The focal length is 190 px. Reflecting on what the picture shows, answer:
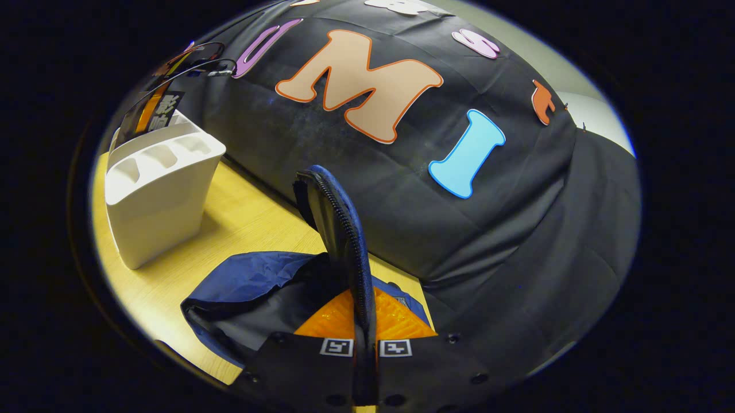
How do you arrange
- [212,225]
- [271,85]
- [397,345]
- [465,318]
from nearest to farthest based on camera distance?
1. [397,345]
2. [212,225]
3. [271,85]
4. [465,318]

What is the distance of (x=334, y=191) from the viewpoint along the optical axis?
0.342 feet

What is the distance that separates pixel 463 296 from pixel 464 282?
95 millimetres

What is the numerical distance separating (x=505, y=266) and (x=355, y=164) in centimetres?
72.9

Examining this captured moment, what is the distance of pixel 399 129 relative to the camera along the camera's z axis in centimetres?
42.3

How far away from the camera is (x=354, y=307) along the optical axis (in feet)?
0.334

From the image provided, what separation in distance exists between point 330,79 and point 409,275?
753 mm

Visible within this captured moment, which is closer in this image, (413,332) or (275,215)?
(413,332)

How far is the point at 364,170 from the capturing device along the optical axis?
0.472 metres

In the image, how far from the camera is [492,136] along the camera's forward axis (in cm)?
41.8

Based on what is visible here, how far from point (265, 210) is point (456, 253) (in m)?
0.629

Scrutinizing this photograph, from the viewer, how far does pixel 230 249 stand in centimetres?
27.9

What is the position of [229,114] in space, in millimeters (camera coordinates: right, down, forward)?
(-444, -359, 385)

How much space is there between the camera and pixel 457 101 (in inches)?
14.91

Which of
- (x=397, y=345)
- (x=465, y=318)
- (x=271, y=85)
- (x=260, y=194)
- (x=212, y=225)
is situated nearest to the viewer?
(x=397, y=345)

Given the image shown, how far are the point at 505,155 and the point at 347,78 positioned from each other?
0.530 metres

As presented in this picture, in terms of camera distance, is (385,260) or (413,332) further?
(385,260)

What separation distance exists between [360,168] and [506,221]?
1.773ft

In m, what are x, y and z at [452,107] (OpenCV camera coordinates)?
(0.234, -0.326, 0.389)

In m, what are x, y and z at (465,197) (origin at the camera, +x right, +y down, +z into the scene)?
(0.295, -0.048, 0.491)

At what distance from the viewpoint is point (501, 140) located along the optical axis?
42.2cm

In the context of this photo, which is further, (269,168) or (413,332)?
(269,168)

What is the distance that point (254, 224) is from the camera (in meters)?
0.383
